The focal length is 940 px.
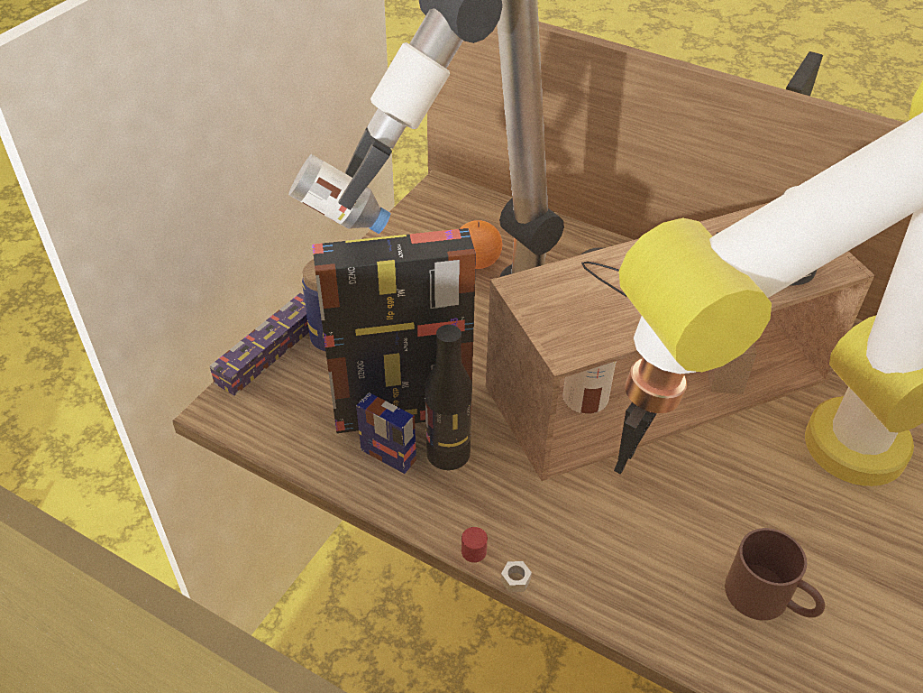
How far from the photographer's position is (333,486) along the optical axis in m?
1.240

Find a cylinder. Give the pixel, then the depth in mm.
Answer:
[474, 544], 1143 mm

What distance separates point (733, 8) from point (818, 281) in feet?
10.957

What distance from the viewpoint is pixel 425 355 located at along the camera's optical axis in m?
1.223

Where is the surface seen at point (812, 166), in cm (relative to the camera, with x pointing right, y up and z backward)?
(50.8, 26.0, -135.5)

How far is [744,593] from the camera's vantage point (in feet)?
3.590

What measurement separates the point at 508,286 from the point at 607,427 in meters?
0.257

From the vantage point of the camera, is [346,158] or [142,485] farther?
[346,158]

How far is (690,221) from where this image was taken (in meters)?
0.923

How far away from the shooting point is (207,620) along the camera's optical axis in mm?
573

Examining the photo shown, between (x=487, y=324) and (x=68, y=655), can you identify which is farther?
(x=487, y=324)

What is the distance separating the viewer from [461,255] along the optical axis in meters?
1.111

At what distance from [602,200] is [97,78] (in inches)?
32.58

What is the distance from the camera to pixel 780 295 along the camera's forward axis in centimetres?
120.4

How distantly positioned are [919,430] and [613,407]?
0.431m

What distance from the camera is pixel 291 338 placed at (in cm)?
140.7

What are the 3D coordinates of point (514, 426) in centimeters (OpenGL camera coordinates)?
(7.3, -11.0, -129.4)

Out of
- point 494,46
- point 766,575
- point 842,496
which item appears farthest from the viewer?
point 494,46

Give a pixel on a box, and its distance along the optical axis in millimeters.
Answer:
(392,315), 1160 millimeters
